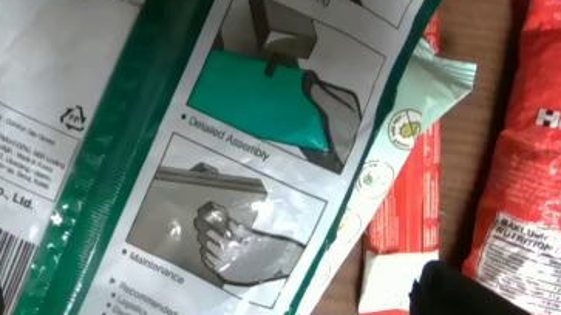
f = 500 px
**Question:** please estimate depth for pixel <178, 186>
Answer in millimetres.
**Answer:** Maybe 152 mm.

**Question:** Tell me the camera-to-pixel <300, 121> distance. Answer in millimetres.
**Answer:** 149 mm.

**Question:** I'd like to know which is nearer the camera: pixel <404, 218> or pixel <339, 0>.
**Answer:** Going with pixel <339, 0>.

